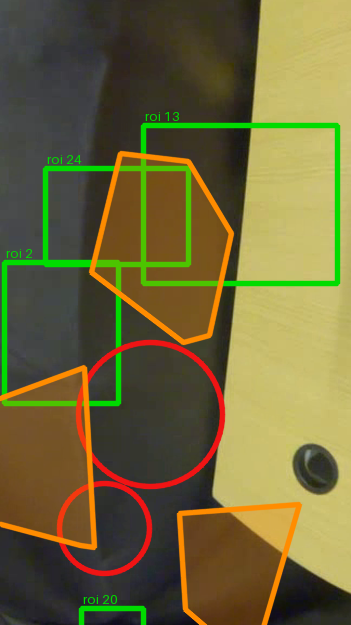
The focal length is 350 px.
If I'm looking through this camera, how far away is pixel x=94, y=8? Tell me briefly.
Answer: The depth is 0.236 meters.
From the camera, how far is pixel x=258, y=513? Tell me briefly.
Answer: Roughly 0.373 meters.
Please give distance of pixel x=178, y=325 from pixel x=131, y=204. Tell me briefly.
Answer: Roughly 0.137 meters in a straight line.
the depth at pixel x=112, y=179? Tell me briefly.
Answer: 0.300 meters from the camera.
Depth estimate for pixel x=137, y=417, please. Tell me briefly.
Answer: Depth: 0.373 meters.
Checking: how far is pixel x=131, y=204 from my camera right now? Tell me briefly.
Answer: The camera is 0.315 meters from pixel x=131, y=204.
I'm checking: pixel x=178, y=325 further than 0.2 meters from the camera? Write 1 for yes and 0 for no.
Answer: 1
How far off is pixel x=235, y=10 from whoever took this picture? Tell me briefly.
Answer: 0.299 meters.
